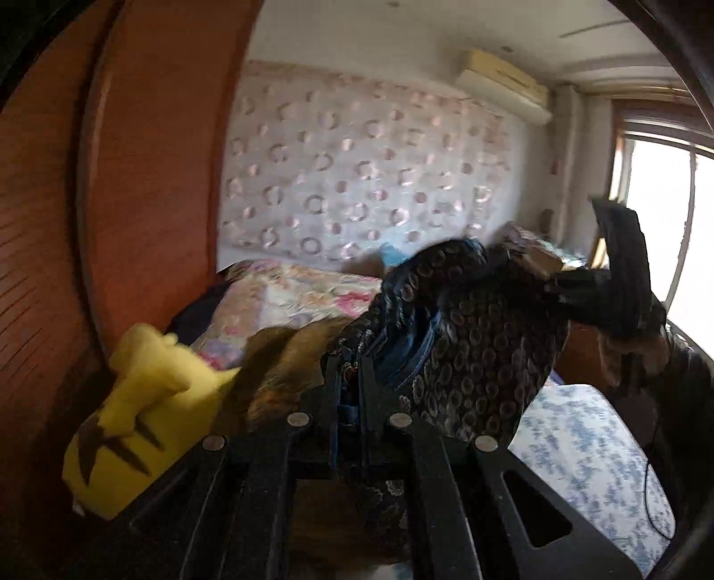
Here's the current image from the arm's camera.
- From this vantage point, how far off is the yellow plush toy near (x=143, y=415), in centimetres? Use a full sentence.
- The yellow plush toy near (x=143, y=415) appears at a camera distance of 29.3 centimetres.
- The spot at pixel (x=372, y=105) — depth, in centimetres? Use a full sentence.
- In camera coordinates, the spot at pixel (x=372, y=105) has a depth of 157.4 centimetres.
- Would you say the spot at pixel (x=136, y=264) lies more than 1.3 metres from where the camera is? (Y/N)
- N.
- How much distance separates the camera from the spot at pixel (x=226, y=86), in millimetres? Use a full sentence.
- The distance from the camera to the spot at pixel (x=226, y=86) is 722 millimetres.
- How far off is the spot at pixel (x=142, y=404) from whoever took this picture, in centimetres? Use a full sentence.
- The z-distance from the camera to the spot at pixel (x=142, y=404) is 28.6 centimetres.
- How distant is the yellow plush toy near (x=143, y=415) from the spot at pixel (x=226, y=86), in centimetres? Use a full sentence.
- The direct distance between the spot at pixel (x=226, y=86) and the yellow plush toy near (x=143, y=415) works out to 107.8 centimetres.
